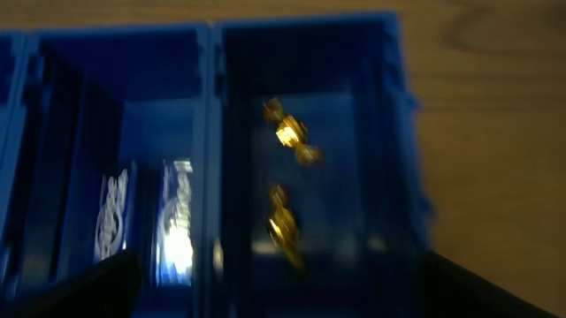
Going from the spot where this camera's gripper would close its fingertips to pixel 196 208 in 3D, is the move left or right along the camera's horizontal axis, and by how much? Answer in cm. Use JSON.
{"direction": "left", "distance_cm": 3.9}

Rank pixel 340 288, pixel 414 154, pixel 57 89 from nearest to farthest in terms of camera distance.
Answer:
pixel 414 154, pixel 57 89, pixel 340 288

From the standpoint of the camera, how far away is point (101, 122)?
20.0 cm

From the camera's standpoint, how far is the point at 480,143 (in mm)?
222

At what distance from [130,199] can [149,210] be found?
0.014 meters

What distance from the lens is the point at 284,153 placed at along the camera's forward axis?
21.8 centimetres

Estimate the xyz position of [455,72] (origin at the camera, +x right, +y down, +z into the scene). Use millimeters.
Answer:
(144, -73, 237)

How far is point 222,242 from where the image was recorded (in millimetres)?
131

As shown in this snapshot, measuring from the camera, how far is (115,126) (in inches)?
8.48

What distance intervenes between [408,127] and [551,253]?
165 mm

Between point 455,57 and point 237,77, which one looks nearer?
point 237,77

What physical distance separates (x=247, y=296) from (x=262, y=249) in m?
0.033

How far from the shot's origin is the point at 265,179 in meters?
0.213

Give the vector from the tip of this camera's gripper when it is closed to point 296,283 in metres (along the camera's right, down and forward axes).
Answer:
(0.010, 0.052, 0.096)

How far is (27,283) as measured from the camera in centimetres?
14.2

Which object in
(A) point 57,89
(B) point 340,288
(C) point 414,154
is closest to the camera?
(C) point 414,154

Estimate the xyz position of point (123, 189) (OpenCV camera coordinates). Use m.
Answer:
(-0.099, 0.017, 0.181)

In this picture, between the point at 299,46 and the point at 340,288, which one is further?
the point at 340,288

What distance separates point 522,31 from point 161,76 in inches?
11.62

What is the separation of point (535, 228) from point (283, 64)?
0.697 ft

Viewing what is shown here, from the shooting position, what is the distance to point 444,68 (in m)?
0.238

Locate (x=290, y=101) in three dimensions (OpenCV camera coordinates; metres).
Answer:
(0.007, -0.048, 0.227)

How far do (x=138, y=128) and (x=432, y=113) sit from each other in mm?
230

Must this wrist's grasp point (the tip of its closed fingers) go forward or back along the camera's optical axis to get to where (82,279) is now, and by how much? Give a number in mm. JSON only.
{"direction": "back", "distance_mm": 29}

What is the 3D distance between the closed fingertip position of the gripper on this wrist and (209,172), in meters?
0.055

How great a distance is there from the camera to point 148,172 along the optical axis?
0.191m

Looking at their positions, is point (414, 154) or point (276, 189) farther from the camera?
point (276, 189)
